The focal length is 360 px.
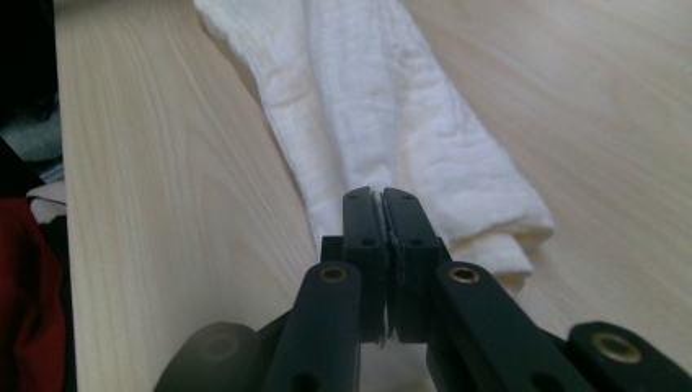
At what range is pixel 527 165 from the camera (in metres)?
0.14

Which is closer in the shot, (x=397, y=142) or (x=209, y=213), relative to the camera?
(x=397, y=142)

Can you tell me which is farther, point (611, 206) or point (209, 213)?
point (209, 213)

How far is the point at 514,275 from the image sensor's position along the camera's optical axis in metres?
0.10

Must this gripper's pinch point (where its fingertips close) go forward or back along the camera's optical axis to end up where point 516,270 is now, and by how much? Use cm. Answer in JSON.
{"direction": "back", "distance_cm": 1.9}

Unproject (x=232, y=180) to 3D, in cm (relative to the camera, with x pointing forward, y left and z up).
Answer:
(16.7, 5.3, 0.7)

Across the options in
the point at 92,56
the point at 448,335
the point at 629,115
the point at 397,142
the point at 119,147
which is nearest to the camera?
the point at 448,335

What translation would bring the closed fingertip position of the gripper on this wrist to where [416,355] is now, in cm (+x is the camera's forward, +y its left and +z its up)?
(0.0, -1.4, -4.4)

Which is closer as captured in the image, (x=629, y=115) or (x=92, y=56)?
(x=629, y=115)

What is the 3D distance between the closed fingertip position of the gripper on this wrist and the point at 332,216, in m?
0.02

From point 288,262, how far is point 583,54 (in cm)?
16.9

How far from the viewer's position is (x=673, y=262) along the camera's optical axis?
0.11 metres

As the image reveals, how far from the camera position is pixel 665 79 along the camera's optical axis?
0.15 meters

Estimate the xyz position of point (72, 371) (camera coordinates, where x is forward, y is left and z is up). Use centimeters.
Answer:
(19.1, 14.8, -9.5)

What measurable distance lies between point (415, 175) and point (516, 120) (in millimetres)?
74

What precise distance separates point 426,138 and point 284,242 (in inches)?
2.71

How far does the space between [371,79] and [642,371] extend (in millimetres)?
125

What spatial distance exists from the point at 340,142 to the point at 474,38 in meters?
0.12

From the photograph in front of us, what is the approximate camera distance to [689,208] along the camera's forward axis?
0.401 ft

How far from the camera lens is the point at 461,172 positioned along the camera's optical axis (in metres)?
0.11

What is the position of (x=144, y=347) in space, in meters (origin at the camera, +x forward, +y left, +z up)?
(0.132, 0.075, -0.057)

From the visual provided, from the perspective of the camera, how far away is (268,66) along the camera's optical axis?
0.19 metres

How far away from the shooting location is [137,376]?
12.6 cm

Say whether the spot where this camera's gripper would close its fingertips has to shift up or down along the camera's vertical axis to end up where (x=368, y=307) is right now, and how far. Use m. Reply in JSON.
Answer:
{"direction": "down", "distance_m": 0.018}

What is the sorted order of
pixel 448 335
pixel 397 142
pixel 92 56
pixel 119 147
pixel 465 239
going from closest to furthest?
pixel 448 335 → pixel 465 239 → pixel 397 142 → pixel 119 147 → pixel 92 56

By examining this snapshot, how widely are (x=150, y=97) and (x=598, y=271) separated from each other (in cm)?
24.2

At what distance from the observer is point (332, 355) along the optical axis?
0.05 metres
